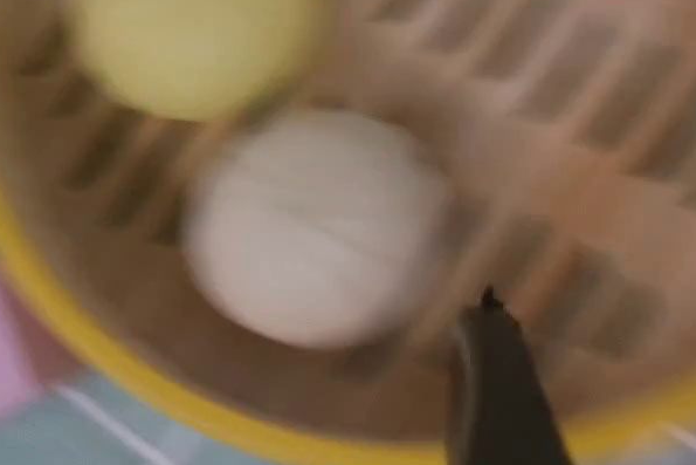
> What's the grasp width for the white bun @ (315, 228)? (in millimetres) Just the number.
55
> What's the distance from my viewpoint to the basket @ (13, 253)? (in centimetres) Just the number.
22.7
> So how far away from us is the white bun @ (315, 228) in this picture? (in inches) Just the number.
8.4
